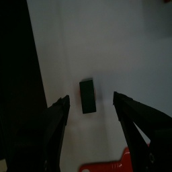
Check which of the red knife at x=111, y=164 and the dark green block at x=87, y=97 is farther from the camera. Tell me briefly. The farther one is the red knife.
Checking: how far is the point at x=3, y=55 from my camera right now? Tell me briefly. The depth is 188 millimeters.
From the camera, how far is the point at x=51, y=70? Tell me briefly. Maybe 184 millimeters.
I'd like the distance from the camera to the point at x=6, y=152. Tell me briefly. It's about 211 millimeters away.
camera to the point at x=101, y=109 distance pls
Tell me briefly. About 186 millimeters.
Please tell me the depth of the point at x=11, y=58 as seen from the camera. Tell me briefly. I'd estimate 188 millimeters.
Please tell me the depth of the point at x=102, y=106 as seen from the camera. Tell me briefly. I'd estimate 185 millimeters.
